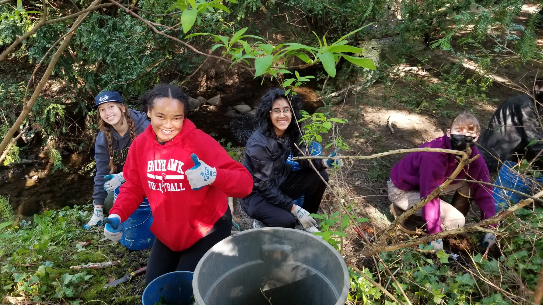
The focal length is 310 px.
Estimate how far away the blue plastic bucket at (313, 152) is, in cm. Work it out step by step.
Opposite edges: (287, 163), (319, 143)
Real size ≈ 35.4 cm
Size in pixels = sqrt((319 - 287)^2 + (163 - 143)^2) = 38 px
Depth = focal length * real size / size in pixels = 310 * 35.4 / 38 = 288.8 cm
